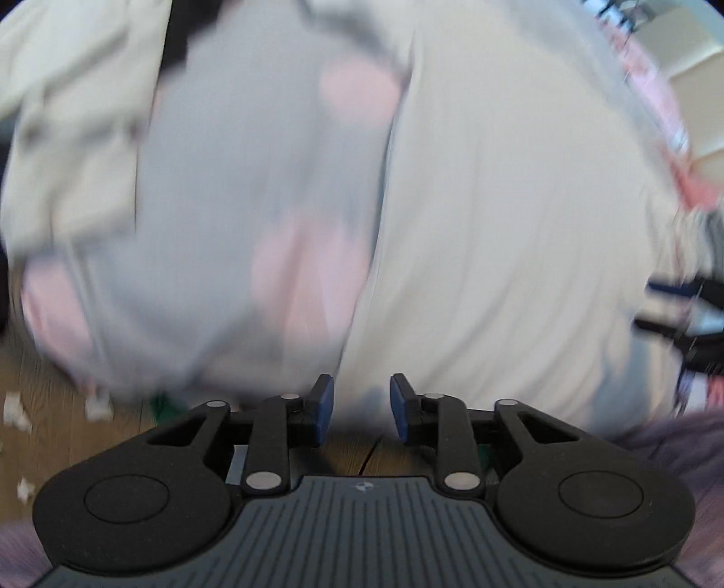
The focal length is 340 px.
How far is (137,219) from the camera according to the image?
0.507 ft

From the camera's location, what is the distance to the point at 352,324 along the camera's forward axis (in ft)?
0.626

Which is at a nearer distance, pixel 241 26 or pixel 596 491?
pixel 596 491

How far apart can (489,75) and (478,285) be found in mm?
260

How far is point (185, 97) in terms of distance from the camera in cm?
17.3

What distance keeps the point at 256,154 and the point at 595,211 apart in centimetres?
38.0

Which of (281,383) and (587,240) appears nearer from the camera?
(281,383)

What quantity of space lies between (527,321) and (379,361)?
5.26 inches

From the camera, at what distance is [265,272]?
0.179m

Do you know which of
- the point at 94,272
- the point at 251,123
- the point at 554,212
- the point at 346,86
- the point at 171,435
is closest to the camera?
the point at 171,435

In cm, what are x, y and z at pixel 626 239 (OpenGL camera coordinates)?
(36.3, 8.8, -35.9)

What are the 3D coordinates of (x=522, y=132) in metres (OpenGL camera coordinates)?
(0.167, 0.180, -0.296)

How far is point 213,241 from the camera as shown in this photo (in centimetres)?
17.1

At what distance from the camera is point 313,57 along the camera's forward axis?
0.215m

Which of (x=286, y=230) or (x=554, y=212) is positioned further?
(x=554, y=212)

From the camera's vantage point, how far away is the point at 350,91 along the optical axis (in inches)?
8.67

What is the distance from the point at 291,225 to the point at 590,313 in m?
0.297

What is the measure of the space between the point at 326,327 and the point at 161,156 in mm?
147

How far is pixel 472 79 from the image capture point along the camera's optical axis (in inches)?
11.10

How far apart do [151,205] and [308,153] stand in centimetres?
10.3

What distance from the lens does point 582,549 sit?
3.5cm

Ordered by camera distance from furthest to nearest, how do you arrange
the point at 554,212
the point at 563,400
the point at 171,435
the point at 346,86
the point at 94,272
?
the point at 554,212 → the point at 563,400 → the point at 346,86 → the point at 94,272 → the point at 171,435

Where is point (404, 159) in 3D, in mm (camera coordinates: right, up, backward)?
(28, 102, -225)
